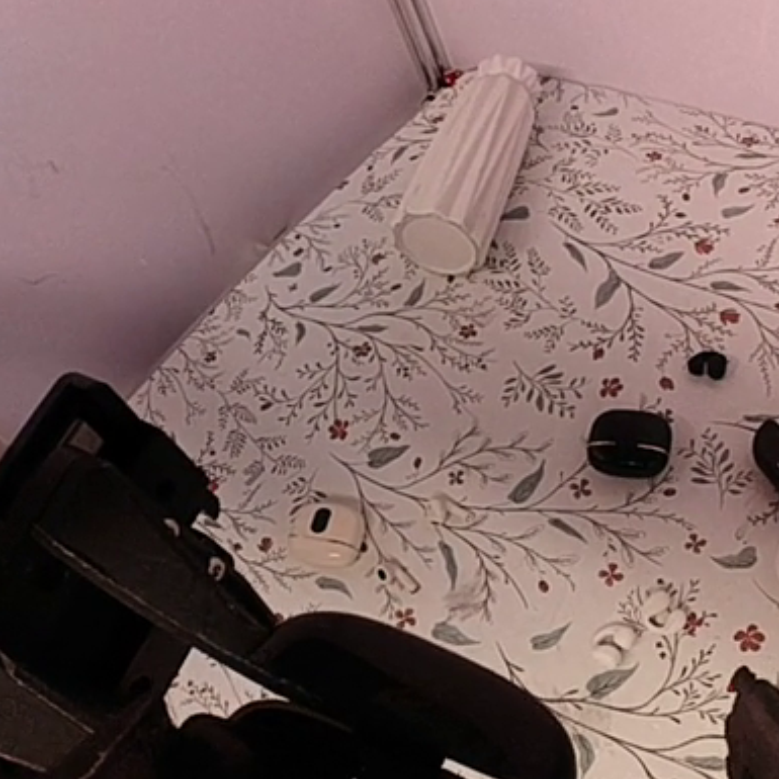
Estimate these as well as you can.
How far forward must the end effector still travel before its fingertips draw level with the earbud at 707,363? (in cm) 34.8 cm
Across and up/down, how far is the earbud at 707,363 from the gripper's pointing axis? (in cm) right 17.9 cm, then down 9.4 cm
